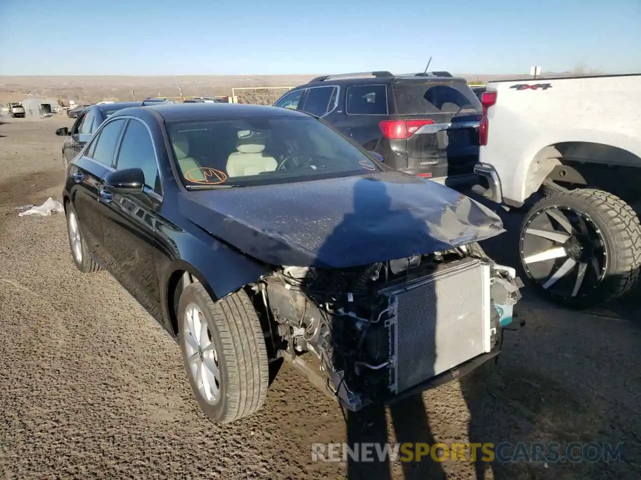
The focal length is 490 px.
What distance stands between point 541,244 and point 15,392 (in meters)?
4.21

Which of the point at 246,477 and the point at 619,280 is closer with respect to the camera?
the point at 246,477

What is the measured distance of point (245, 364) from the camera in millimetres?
2559

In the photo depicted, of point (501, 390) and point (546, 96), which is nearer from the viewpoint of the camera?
point (501, 390)

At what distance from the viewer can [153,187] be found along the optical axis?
3.23 metres

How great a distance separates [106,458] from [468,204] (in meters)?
2.52

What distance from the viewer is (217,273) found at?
246 centimetres

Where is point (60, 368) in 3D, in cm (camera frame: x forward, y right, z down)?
(348, -185, 91)

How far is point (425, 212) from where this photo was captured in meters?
2.76

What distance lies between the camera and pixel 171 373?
3416mm

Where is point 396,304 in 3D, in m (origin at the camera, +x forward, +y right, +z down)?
(2.39, 0.37, 0.32)

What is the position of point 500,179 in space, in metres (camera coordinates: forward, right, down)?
(4.70, 1.72, -0.58)

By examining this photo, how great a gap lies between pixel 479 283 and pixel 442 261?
245mm

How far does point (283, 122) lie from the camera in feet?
12.9

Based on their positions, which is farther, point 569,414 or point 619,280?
point 619,280

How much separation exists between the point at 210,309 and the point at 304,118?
2.15 meters

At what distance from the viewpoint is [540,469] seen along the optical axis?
246cm

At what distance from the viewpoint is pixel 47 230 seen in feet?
23.4

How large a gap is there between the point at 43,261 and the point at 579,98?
5.81 metres

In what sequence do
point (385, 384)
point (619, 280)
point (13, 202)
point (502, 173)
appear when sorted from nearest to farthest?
1. point (385, 384)
2. point (619, 280)
3. point (502, 173)
4. point (13, 202)

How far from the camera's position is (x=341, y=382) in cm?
240

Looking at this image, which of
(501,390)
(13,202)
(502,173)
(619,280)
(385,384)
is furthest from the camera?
(13,202)

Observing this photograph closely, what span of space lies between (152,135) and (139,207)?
21.2 inches
